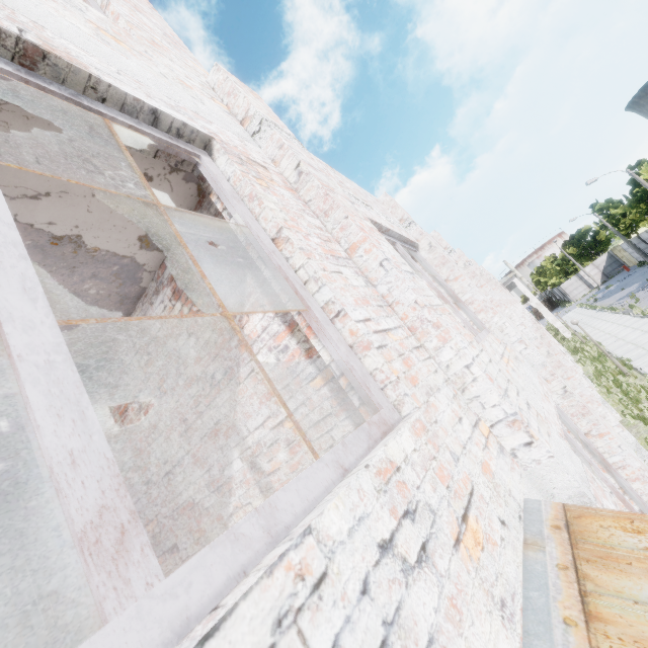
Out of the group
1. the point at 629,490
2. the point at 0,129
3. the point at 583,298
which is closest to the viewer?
the point at 0,129

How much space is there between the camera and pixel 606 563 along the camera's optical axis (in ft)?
4.08

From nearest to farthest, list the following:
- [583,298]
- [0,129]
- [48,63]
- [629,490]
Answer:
[48,63] < [0,129] < [629,490] < [583,298]

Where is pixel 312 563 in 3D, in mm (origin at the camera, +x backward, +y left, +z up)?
(-722, 26, -533)

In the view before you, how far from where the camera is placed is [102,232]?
8.74 feet

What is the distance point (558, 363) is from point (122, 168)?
10932 mm

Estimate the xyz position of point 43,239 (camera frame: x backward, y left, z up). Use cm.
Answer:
(-243, 211, 63)

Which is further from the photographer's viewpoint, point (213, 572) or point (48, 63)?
point (48, 63)

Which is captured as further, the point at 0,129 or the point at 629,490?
the point at 629,490

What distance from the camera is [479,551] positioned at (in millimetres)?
1162

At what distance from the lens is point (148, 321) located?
3514mm

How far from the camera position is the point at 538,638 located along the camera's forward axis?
101 centimetres

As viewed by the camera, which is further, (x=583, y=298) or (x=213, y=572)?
(x=583, y=298)

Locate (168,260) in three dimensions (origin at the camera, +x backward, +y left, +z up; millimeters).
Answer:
(-3254, 1561, 636)

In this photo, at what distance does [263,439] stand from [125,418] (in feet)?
7.34

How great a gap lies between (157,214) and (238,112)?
123cm

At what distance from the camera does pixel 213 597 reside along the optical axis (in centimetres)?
66

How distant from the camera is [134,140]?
1.96 m

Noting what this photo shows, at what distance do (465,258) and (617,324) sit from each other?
19.3 m

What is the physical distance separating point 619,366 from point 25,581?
20.2m

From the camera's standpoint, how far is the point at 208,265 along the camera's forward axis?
2951mm

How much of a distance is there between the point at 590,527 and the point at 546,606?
1.82ft

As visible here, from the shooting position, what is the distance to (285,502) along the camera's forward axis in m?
0.91
